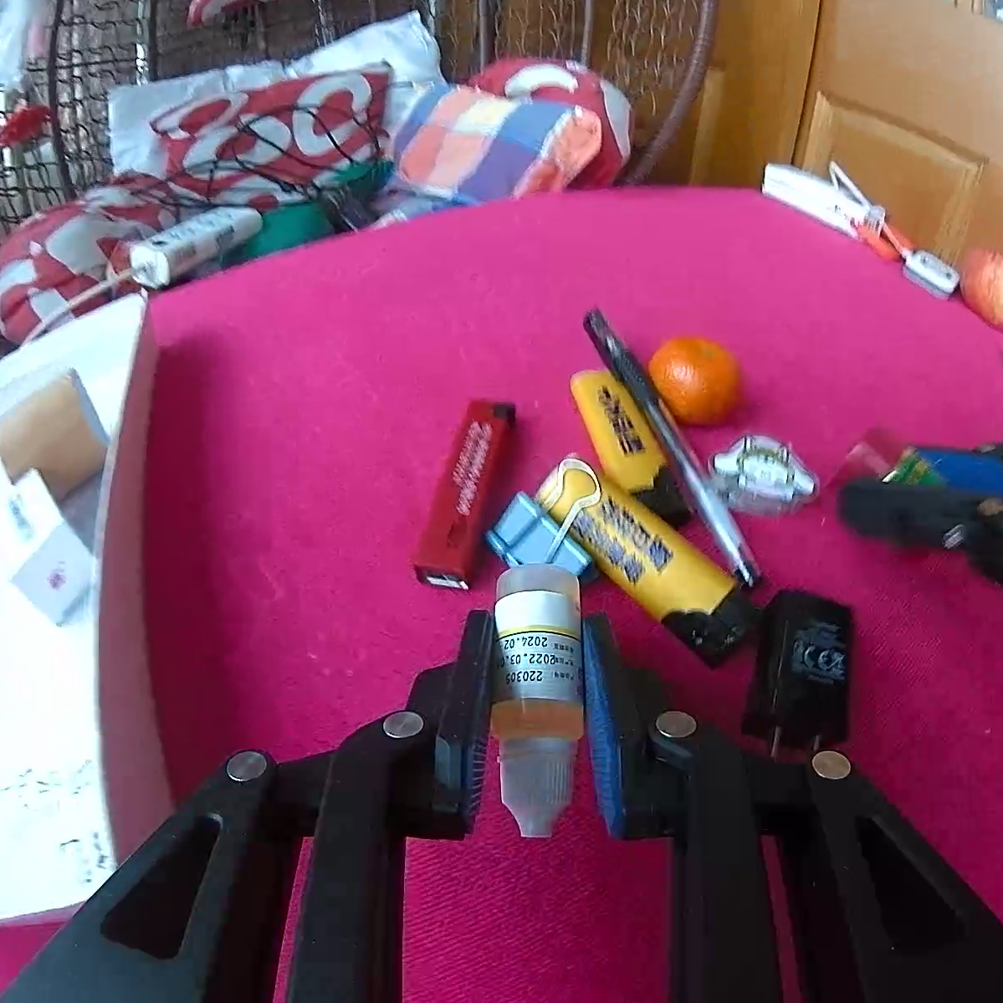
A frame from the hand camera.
1. If fog creeps into the image from the bottom edge, which of the red lighter at column 468, row 483 or the dropper bottle at column 539, row 654 is swallowed first?
A. the red lighter B. the dropper bottle
B
2. If the robot shifts sideways to the camera's left, does it go toward or away from the box at column 123, row 478?
A. toward B. away from
A
3. Trimming one side off the image so that the box at column 123, row 478 stays in, which side goes, the right or left?
A. left B. right
B
